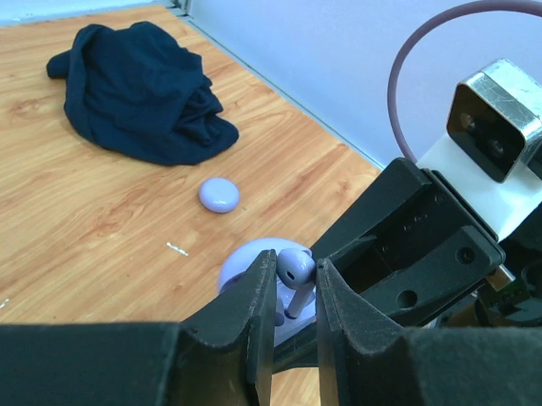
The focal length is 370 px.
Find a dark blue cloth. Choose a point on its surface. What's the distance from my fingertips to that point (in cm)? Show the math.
Where the fingertips would meet: pixel (295, 264), depth: about 14.9 cm
Dark blue cloth: pixel (141, 100), depth: about 43.5 cm
Forward = object depth - fingertip depth = 43.5 - 14.9 = 28.6 cm
Right of the fingertips: about -18.4 cm
Down from the fingertips: about -15.8 cm
Straight-line distance = sqrt(forward^2 + right^2 + down^2) = sqrt(28.6^2 + (-18.4)^2 + (-15.8)^2) = 37.5 cm
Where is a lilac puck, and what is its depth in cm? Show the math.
Pixel: (219, 193)
Opposite edges: (199, 195), (239, 195)
Span in the image = 239 - 199 = 40 px
True span: about 4.8 cm
Depth = focal length * true span / span in the image = 370 * 4.8 / 40 = 44.4 cm
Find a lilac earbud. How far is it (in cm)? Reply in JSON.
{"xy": [295, 262], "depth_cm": 13.8}
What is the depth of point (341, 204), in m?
0.564
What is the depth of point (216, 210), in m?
0.452
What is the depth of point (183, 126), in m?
0.474
